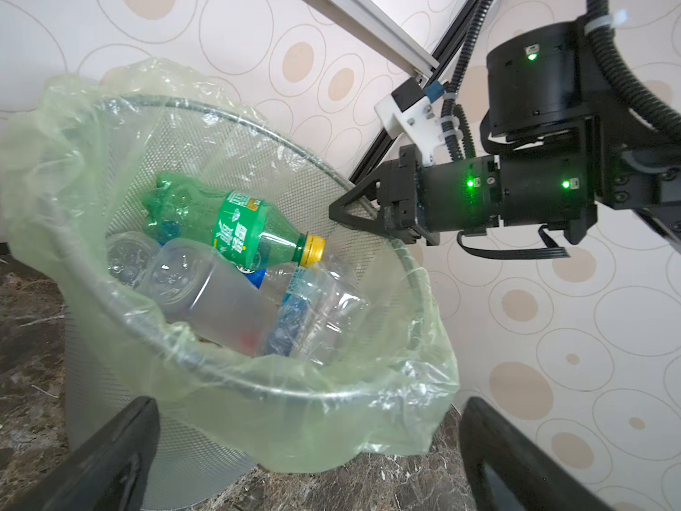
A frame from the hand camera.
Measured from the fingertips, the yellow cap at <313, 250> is 6.8 inches away.
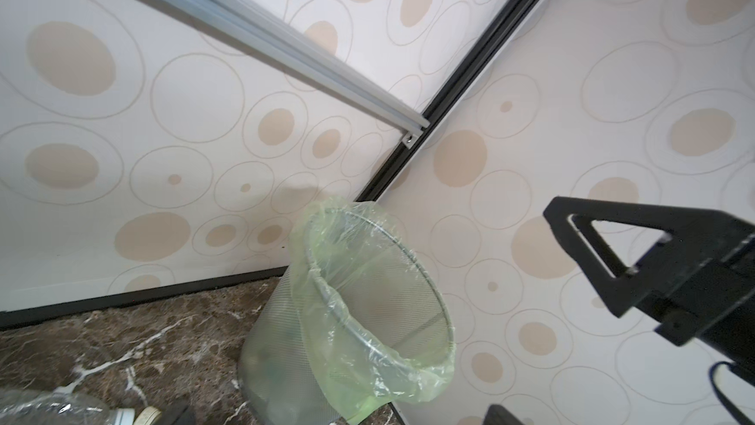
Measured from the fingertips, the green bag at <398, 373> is 8.5 inches away.
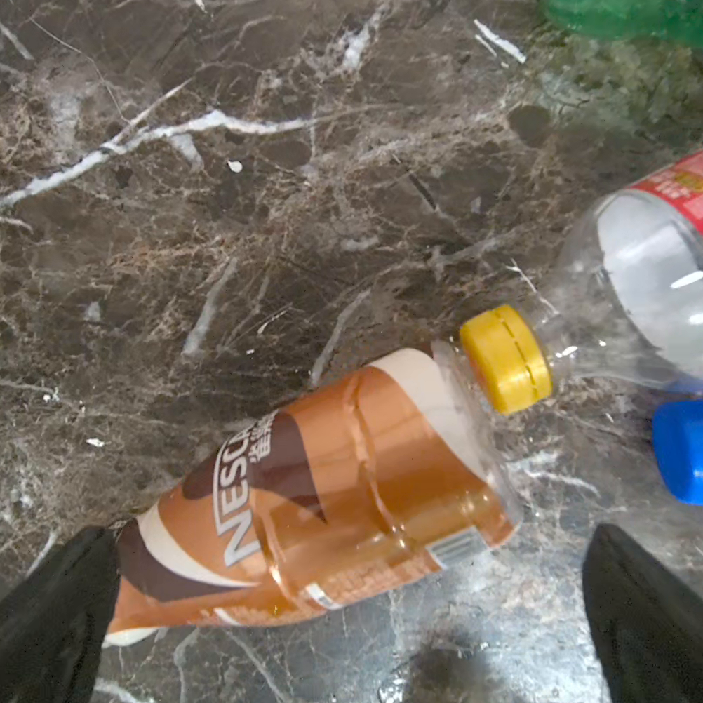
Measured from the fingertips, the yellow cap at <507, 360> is 2.9 inches away.
